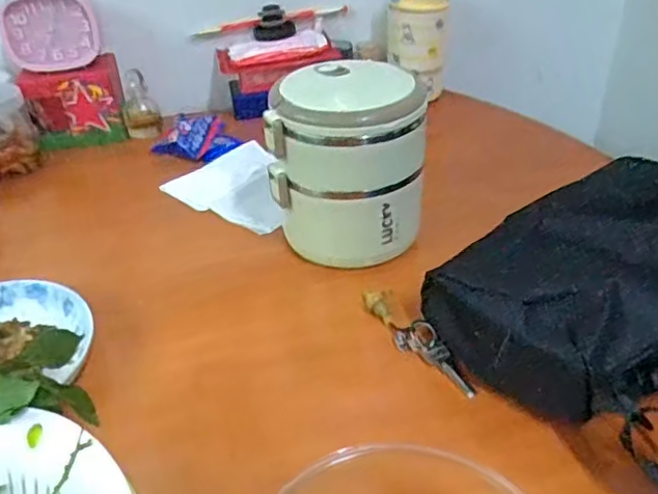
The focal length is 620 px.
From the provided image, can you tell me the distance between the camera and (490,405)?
0.469m

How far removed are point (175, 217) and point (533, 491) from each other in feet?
1.580

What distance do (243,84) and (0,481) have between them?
2.235ft

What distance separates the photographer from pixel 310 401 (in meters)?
0.495

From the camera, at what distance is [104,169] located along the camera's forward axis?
840 millimetres

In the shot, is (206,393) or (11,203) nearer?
(206,393)

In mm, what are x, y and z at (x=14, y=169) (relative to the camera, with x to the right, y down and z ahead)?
(-425, -104, 840)

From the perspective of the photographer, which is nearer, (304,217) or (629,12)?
(304,217)

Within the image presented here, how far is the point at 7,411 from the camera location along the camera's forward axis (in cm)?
33.8

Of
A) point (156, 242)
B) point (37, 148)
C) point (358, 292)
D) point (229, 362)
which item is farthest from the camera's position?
point (37, 148)

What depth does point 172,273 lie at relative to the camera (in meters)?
0.655

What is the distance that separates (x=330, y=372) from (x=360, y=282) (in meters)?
0.128

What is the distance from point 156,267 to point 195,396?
7.84 inches

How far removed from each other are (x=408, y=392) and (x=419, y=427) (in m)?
0.034

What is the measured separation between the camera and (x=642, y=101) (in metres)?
1.071

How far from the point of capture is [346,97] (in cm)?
57.1

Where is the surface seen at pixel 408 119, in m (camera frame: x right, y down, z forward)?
(0.072, -0.116, 0.568)

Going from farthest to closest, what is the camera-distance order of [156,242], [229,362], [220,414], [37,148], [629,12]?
[629,12], [37,148], [156,242], [229,362], [220,414]

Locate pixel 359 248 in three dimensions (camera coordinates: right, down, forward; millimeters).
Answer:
(30, 2, 610)

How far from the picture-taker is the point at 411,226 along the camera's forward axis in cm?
62.7

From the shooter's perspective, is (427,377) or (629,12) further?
(629,12)

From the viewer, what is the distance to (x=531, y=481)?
422 millimetres

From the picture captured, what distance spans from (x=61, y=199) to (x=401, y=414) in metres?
0.539
